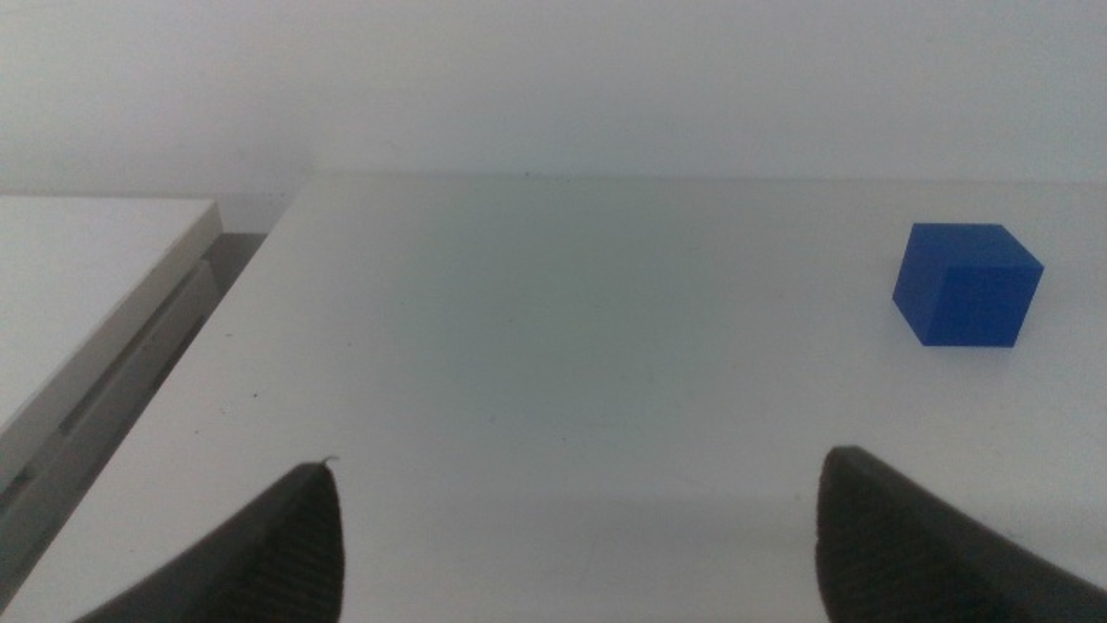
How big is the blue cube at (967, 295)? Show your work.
Real span ≈ 6.6 cm
Edges: (966, 344), (969, 225)
Span in the image = sqrt((969 - 966)^2 + (344 - 225)^2) = 119 px
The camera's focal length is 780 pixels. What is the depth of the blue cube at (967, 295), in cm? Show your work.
Depth = focal length * real span / span in the image = 780 * 6.6 / 119 = 43.3 cm
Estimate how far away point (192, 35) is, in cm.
56.0
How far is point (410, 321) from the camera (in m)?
0.443
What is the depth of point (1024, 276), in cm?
40.0
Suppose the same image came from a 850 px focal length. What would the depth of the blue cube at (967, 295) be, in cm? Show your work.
Depth = focal length * real span / span in the image = 850 * 6.6 / 119 = 47.1 cm
